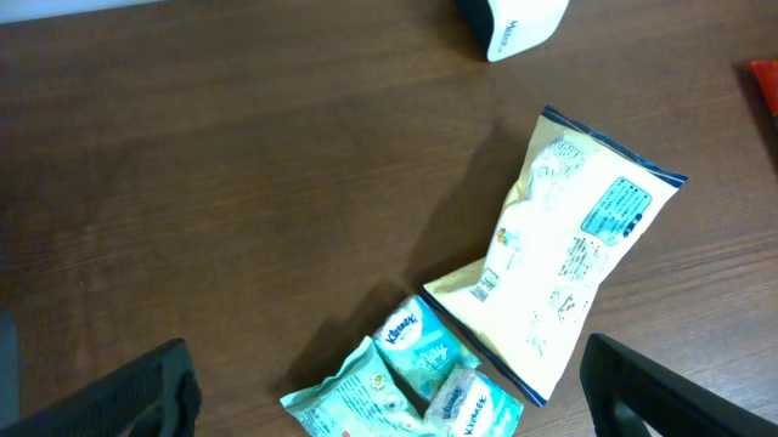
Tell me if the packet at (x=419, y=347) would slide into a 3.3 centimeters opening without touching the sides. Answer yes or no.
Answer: No.
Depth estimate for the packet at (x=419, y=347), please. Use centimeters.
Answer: I'd estimate 30.2 centimeters.
